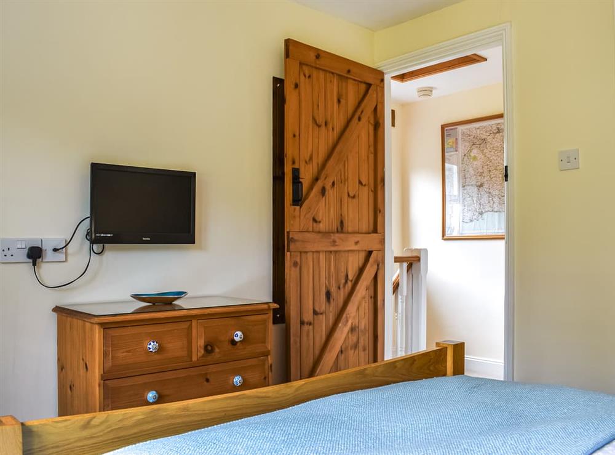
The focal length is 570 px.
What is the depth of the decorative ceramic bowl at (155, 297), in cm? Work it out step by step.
Edge pixels: (131, 297), (187, 293)
True span ≈ 23.0 cm
Span in the image = √((187 − 131)² + (297 − 293)²) = 56 px
Distance from the camera = focal length × true span / span in the image = 570 × 23.0 / 56 = 234.1 cm
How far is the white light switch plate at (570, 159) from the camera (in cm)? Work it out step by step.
Edge pixels: (568, 149), (568, 170)
True span ≈ 10.4 cm
Span in the image = 170 − 149 = 21 px
Distance from the camera = focal length × true span / span in the image = 570 × 10.4 / 21 = 282.3 cm
